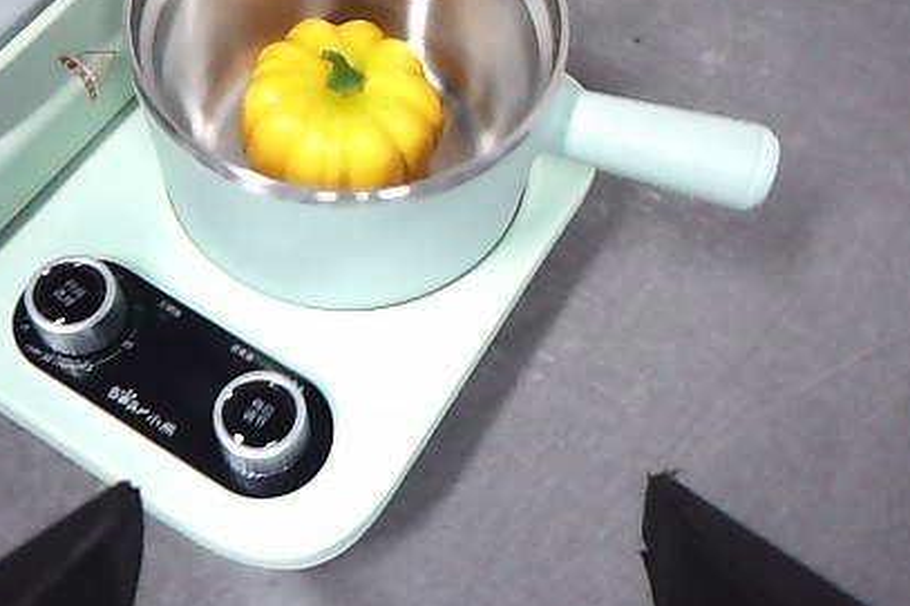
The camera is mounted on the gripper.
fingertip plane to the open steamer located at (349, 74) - 10.8 inches
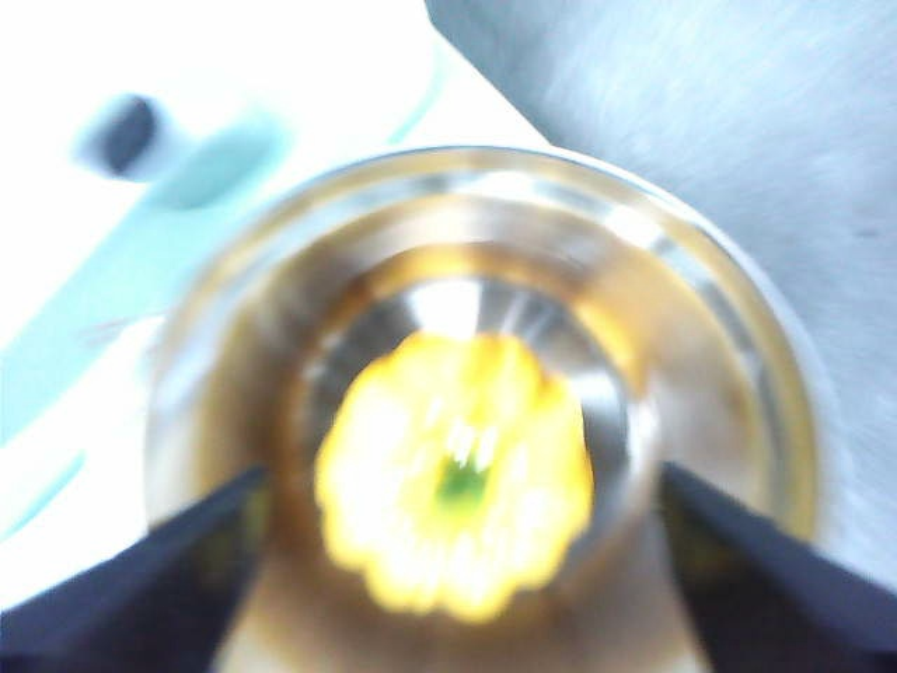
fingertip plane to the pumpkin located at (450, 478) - 1.5 inches
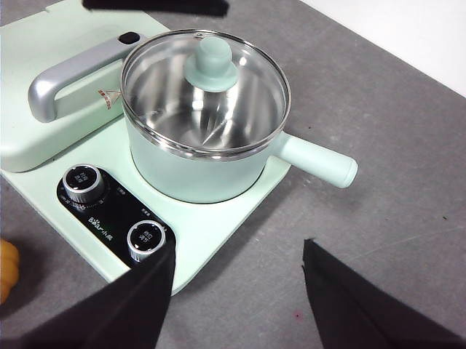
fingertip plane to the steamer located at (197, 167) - 6.4 inches
